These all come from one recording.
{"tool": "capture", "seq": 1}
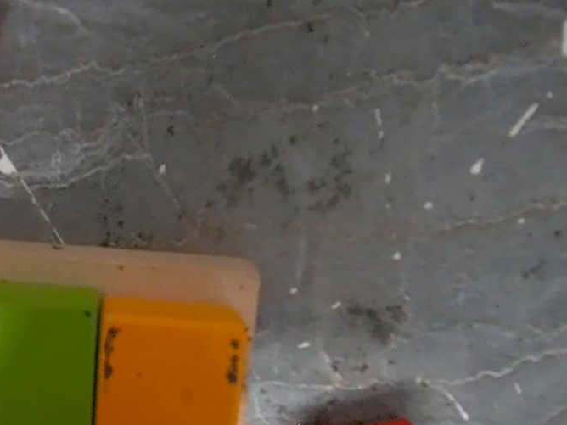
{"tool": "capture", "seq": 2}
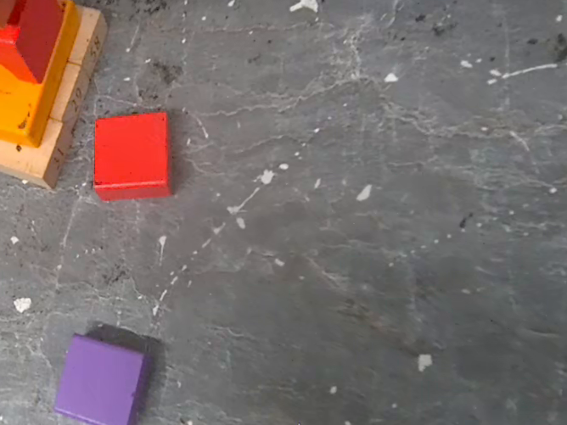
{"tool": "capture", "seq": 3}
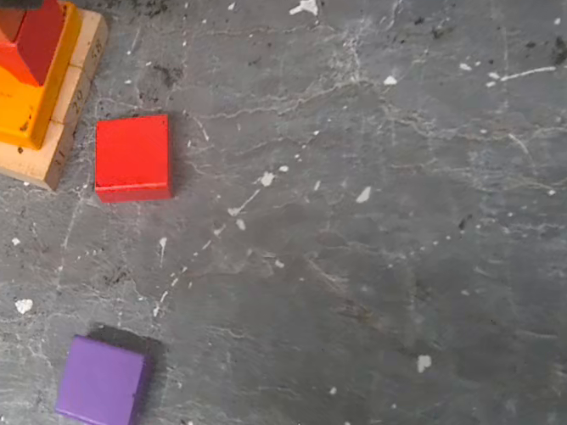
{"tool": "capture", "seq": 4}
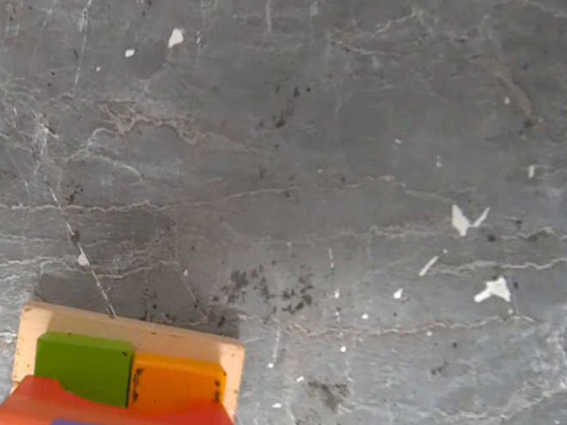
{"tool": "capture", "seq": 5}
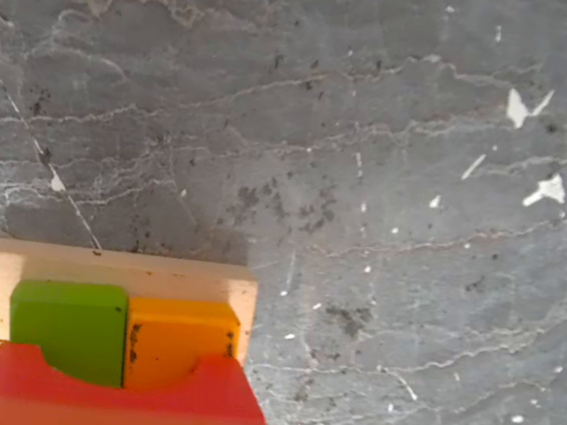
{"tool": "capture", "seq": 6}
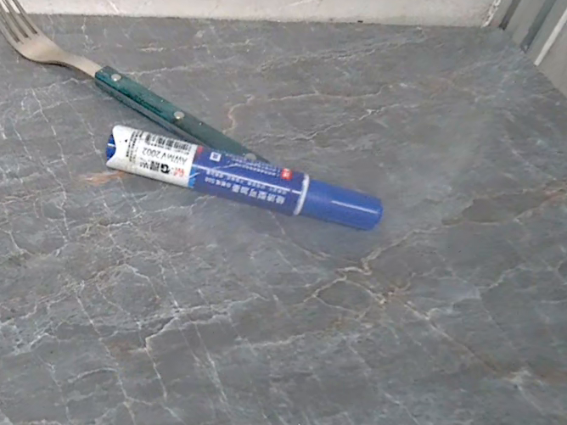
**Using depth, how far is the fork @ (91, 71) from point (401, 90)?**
Roughly 18.9 cm.

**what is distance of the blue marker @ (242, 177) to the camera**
Roughly 27.4 cm.

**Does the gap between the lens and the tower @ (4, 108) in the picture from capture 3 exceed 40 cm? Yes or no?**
No

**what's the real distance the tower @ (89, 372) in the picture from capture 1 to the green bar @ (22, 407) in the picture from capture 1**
roughly 1.5 cm

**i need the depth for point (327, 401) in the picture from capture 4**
I'd say 20.6 cm.

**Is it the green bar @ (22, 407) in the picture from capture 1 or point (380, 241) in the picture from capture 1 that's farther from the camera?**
The farther one is point (380, 241) in the picture from capture 1.

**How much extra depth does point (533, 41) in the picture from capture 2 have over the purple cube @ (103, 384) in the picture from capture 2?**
Point (533, 41) in the picture from capture 2 is farther by 6.0 cm.

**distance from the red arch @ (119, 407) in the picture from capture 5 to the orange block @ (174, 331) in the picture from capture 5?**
Somewhere around 3.3 cm.

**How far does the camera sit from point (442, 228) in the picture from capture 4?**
Depth: 21.7 cm.

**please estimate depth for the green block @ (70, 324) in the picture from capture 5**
Around 13.1 cm.

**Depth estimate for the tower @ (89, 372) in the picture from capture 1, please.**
Somewhere near 10.3 cm.

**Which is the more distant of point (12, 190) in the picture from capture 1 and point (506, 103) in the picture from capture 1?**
Point (506, 103) in the picture from capture 1, it's more distant.

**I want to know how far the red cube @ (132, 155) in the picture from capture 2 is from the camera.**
That's 22.5 cm.

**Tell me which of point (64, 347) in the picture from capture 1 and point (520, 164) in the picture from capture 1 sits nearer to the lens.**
Point (64, 347) in the picture from capture 1 is closer.

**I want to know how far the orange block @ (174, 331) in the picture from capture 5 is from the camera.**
Looks like 14.0 cm.

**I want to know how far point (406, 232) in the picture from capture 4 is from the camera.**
It's about 21.4 cm away.

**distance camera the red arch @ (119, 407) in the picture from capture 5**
It's roughly 10.8 cm from the lens.

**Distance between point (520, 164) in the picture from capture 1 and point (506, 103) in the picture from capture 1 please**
That's roughly 1.4 cm.

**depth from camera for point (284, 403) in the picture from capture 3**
I'd say 21.9 cm.

